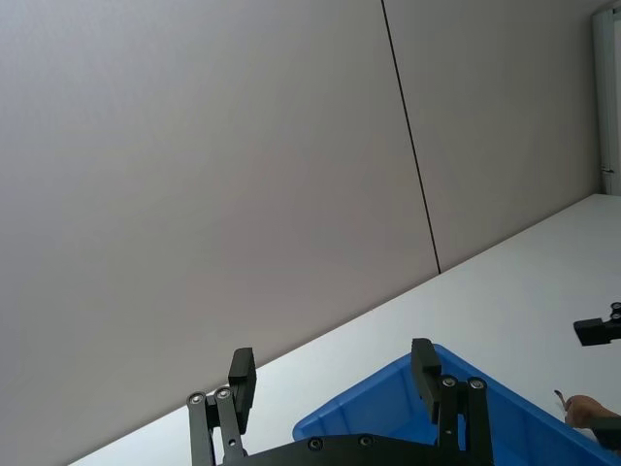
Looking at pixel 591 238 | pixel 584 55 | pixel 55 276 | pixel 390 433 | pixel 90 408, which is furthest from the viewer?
pixel 584 55

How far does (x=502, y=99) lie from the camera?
2.214 ft

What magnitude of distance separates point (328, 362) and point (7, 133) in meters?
0.484

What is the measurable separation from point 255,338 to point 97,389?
0.217 metres

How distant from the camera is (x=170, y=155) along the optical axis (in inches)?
19.29

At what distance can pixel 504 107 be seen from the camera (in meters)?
0.679

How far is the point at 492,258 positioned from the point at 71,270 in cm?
65.4

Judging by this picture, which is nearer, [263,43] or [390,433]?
[390,433]

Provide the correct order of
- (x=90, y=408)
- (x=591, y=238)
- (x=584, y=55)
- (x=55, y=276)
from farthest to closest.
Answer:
(x=584, y=55)
(x=591, y=238)
(x=90, y=408)
(x=55, y=276)

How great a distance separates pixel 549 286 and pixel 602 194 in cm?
37.9

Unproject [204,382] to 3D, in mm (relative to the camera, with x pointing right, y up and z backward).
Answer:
(-157, -225, -554)

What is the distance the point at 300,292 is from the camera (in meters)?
0.592

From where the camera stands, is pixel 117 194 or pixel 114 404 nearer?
pixel 117 194

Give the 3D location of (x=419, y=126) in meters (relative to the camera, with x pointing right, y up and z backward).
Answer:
(0.176, 0.165, -0.625)

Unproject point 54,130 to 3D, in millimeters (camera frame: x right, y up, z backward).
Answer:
(-298, 112, -438)

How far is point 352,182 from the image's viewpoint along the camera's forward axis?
23.44 inches

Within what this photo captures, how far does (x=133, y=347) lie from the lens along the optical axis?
0.509 m

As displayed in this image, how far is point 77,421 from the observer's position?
0.496m

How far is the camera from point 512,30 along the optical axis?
656 mm

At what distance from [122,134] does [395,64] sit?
0.407 meters

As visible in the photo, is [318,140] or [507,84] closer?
[318,140]

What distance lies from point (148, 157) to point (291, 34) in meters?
0.255

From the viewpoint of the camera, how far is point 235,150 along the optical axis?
1.706 feet
